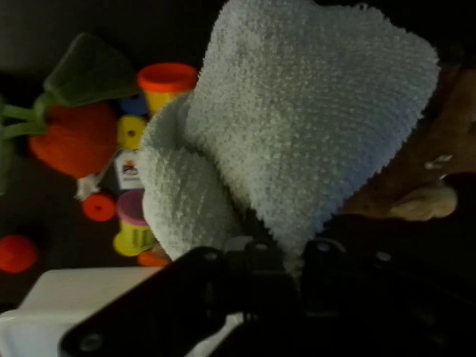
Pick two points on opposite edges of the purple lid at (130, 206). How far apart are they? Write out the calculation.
True size ≈ 3.7 cm
Edge pixels: (129, 191), (133, 224)
Size in the image = √((133 - 129)² + (224 - 191)²) = 33 px
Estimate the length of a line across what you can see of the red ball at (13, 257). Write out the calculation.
True size ≈ 4.4 cm
Edge pixels: (10, 272), (19, 235)
Size in the image = √((19 - 10)² + (272 - 235)²) = 38 px
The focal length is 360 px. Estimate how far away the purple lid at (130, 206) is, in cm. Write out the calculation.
Depth = focal length × true size / size in the image = 360 × 3.7 / 33 = 40.4 cm
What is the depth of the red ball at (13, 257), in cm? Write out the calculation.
Depth = focal length × true size / size in the image = 360 × 4.4 / 38 = 41.7 cm
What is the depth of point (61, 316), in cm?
39.8
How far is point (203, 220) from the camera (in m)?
0.153
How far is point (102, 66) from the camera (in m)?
0.326
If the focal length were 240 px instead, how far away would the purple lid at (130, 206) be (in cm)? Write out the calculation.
Depth = focal length × true size / size in the image = 240 × 3.7 / 33 = 26.9 cm
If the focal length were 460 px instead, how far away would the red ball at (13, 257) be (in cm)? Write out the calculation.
Depth = focal length × true size / size in the image = 460 × 4.4 / 38 = 53.3 cm
